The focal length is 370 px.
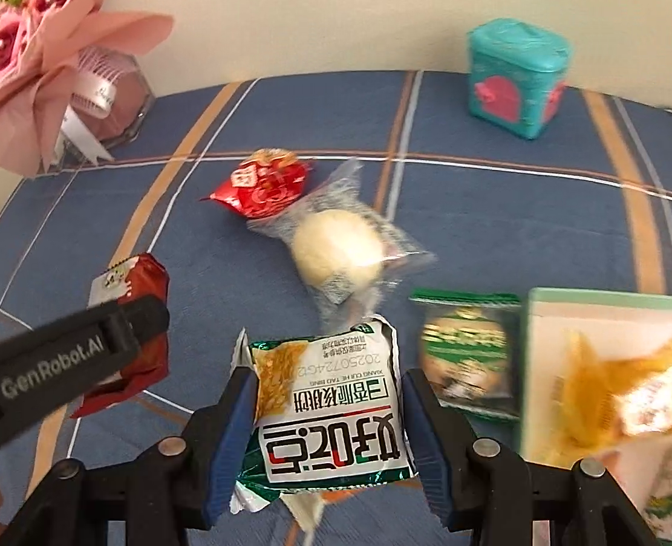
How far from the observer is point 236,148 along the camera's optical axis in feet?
1.132

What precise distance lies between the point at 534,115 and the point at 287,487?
315mm

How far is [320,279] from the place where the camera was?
0.715ft

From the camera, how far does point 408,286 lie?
23.4cm

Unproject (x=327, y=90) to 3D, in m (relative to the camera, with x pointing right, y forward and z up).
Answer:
(-0.008, 0.371, 0.199)

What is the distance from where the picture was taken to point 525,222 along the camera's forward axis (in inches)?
9.45

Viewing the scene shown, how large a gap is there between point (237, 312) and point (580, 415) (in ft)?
0.724

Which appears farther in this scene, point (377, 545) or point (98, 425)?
point (98, 425)

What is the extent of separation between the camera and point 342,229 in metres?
0.222

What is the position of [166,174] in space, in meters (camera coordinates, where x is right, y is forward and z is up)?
(-0.176, 0.350, 0.103)

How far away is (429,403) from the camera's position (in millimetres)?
92

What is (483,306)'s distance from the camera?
20.6cm

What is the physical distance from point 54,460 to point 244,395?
0.856ft

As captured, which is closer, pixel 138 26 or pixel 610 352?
pixel 610 352

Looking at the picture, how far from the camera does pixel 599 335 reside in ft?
0.612

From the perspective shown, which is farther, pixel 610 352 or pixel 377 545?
pixel 610 352

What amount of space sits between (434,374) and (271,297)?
0.122 m

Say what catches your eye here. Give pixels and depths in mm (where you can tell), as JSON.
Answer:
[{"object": "red packet", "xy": [130, 285], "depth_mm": 151}, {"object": "pink bouquet", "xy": [20, 32]}, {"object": "green packet", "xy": [466, 354], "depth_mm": 188}, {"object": "green-and-white snack packet", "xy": [335, 432], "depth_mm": 103}, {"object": "teal tin", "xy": [517, 84], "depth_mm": 247}]
